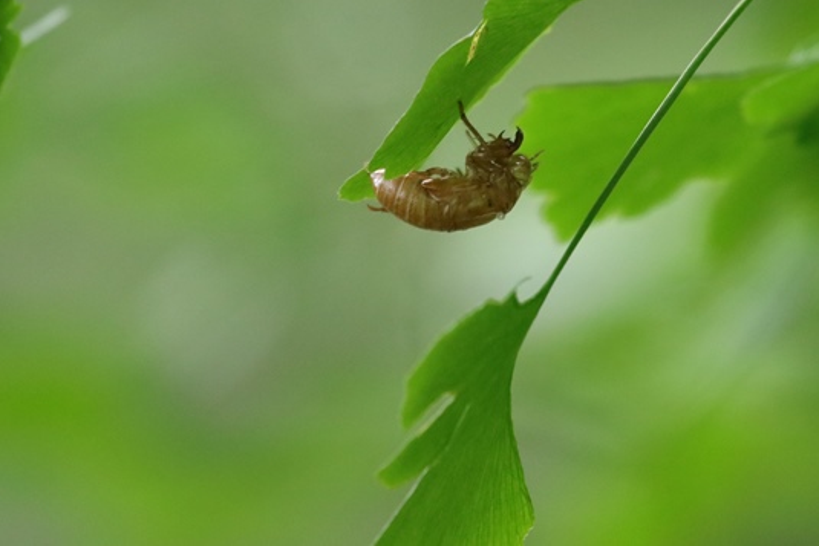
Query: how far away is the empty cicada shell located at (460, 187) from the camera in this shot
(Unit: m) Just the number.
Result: 0.319
